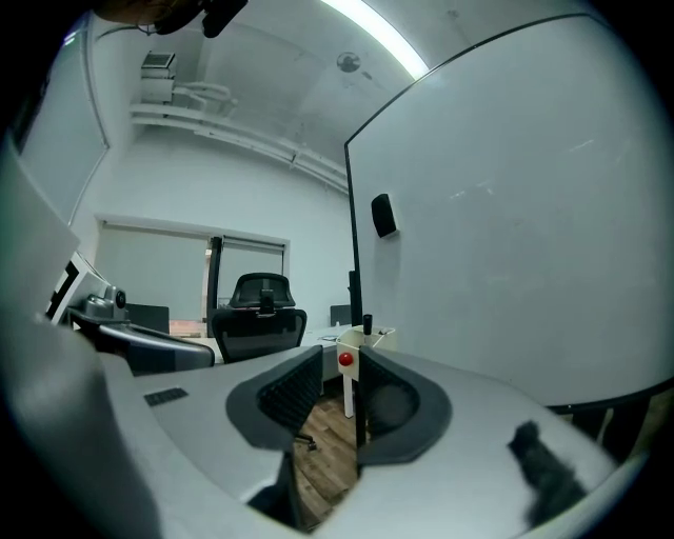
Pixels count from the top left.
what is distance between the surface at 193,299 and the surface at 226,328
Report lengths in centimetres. 104.4 cm
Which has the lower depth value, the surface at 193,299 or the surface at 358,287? the surface at 358,287
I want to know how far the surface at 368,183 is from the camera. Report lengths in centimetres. 47.0 cm
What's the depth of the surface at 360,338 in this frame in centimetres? 37.6 cm
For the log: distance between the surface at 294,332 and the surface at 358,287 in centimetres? 62.1 cm
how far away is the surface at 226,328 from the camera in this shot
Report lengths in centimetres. 66.1 cm
